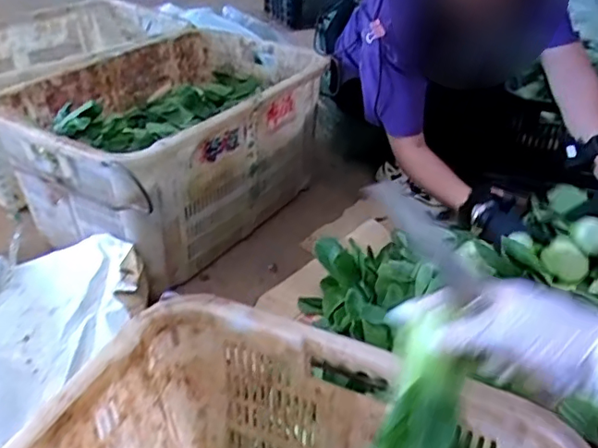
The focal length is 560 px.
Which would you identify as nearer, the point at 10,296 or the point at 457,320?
the point at 457,320

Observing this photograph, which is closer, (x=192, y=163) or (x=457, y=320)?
(x=457, y=320)

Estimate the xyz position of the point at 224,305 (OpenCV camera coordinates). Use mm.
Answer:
(-84, 91, 625)

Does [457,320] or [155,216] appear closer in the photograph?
[457,320]

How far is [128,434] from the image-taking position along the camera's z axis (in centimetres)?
60.9

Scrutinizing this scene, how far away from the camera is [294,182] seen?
1380mm

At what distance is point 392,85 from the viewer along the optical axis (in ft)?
3.35

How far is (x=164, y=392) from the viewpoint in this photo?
65.5 centimetres

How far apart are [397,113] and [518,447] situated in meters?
0.67

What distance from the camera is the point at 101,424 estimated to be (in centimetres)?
56.1

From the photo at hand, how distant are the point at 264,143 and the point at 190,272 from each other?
0.31 metres

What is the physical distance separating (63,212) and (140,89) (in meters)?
0.45

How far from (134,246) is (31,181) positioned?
0.28m

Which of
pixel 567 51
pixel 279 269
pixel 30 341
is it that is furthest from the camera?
pixel 279 269

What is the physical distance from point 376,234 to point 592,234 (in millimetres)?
517

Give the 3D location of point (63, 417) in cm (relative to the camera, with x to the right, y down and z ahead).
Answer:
(-21.7, 17.9, 51.1)

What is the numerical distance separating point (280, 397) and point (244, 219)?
2.000 feet

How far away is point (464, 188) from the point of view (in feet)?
3.40

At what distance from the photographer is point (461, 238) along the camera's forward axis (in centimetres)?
82.7

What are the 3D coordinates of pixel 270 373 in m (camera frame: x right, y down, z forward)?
(-0.033, 0.170, 0.635)

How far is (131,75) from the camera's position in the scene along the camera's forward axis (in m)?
1.36

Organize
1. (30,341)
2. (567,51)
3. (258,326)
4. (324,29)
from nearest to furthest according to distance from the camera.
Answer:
(258,326)
(567,51)
(30,341)
(324,29)

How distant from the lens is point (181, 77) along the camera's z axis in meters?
1.46
